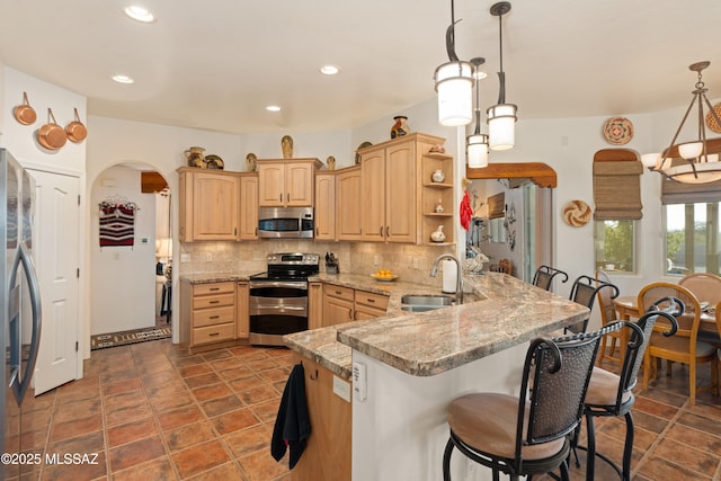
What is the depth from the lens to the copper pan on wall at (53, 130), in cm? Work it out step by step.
Edges: (47, 111), (67, 141)
Physical span parallel to the image plane: about 32.7 cm
Span in pixels = sqrt((67 - 47)^2 + (141 - 111)^2) = 36 px
Focal length: about 370 px
Distance = focal length * physical span / span in pixels = 370 * 32.7 / 36 = 336.1 cm
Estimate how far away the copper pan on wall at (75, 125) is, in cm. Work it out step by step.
Edges: (73, 108), (87, 136)
Physical span parallel to the image plane: about 29.7 cm
Span in pixels = sqrt((87 - 73)^2 + (136 - 108)^2) = 31 px
Distance = focal length * physical span / span in pixels = 370 * 29.7 / 31 = 354.5 cm
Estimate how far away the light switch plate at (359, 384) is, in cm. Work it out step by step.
Edges: (359, 362), (359, 401)
Physical span parallel to the image plane: about 14.0 cm
Span in pixels = 401 - 362 = 39 px
Distance = focal length * physical span / span in pixels = 370 * 14.0 / 39 = 132.8 cm
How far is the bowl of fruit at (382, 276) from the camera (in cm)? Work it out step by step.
Edges: (370, 275), (396, 275)
Physical span parallel to the image plane: about 29.8 cm
Span in pixels = 396 - 370 = 26 px
Distance = focal length * physical span / span in pixels = 370 * 29.8 / 26 = 424.1 cm
